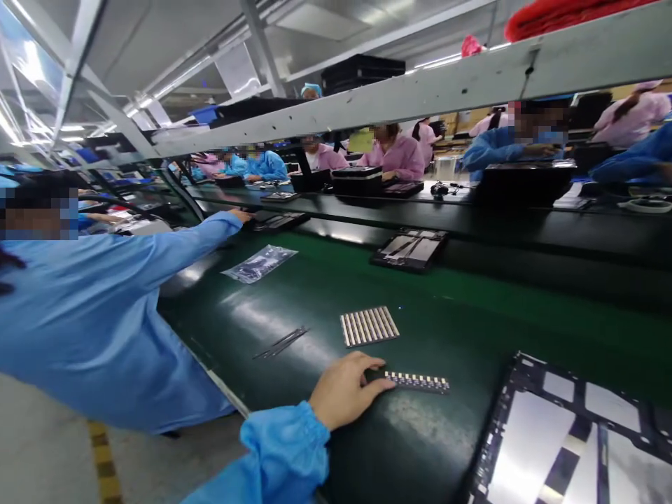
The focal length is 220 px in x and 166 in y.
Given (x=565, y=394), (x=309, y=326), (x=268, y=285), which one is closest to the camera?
(x=565, y=394)

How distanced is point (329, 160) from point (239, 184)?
0.94 m

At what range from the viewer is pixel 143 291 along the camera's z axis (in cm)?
60.0

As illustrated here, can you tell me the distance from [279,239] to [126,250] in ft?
1.34

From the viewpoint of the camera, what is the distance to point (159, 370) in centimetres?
62.0

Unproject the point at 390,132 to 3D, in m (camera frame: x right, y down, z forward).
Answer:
(0.326, -0.931, 1.242)

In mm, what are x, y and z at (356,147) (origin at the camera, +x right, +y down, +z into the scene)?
(91, -604, 931)

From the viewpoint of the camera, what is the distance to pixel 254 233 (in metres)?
0.92

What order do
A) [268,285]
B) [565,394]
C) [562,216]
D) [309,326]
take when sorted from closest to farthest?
[565,394]
[309,326]
[268,285]
[562,216]

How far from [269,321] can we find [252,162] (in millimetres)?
2279

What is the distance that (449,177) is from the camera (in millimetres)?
3043

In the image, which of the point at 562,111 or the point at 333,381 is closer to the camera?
the point at 333,381

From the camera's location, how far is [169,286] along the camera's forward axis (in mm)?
690

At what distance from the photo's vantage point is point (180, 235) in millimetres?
657

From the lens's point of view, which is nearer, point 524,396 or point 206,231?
point 524,396

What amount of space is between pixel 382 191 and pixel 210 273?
0.92 metres

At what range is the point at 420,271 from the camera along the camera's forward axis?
512 mm

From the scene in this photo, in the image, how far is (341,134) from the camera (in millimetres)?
473

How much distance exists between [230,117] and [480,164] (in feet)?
3.22

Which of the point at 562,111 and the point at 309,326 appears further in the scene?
the point at 562,111

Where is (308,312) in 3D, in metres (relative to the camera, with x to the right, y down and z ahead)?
(-0.056, 0.174, 0.478)

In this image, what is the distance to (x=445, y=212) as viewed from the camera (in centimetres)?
98.0

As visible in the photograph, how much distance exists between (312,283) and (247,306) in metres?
0.17
